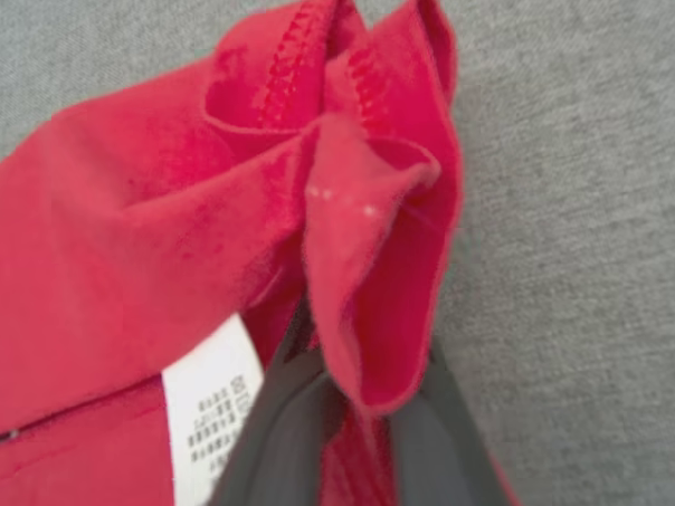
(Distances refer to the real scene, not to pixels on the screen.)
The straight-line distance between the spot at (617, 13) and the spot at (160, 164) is 0.098 metres.
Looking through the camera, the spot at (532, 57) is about 0.109 metres away.
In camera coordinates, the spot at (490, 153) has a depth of 0.109 metres.
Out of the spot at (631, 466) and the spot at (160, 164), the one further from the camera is the spot at (160, 164).
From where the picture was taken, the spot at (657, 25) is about 0.100 metres away.
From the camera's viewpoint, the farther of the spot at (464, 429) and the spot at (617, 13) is the spot at (617, 13).
